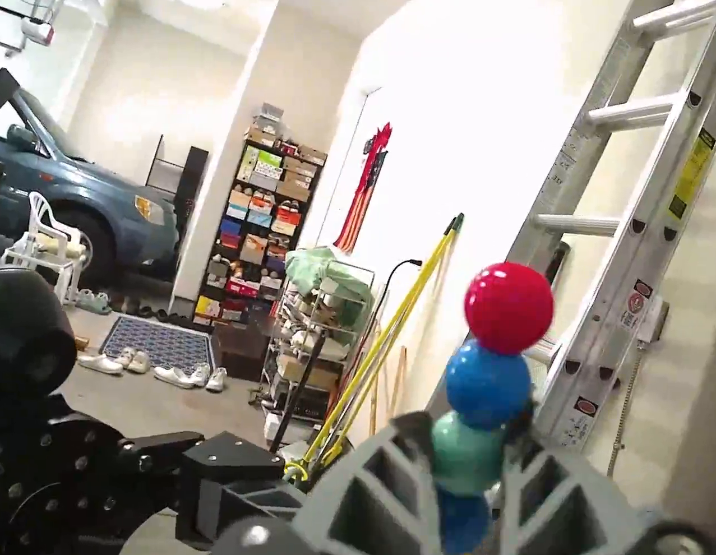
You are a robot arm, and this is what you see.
1. Camera-to-pixel column 144, row 114 range?
Approximately 6.47 meters.
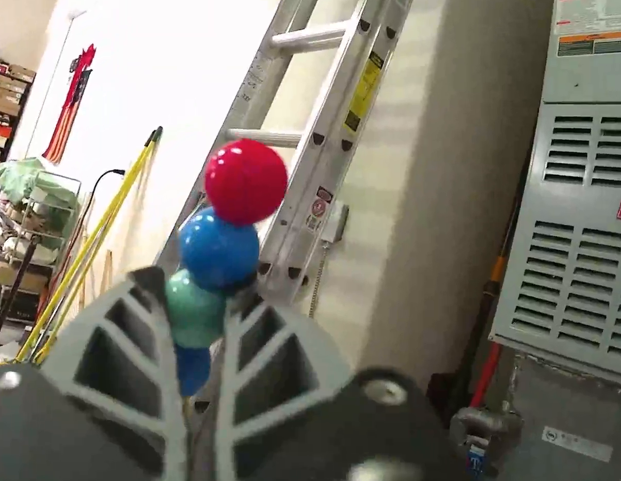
2. Camera-to-teal bead seen at column 195, row 312 range?
Approximately 0.10 meters.
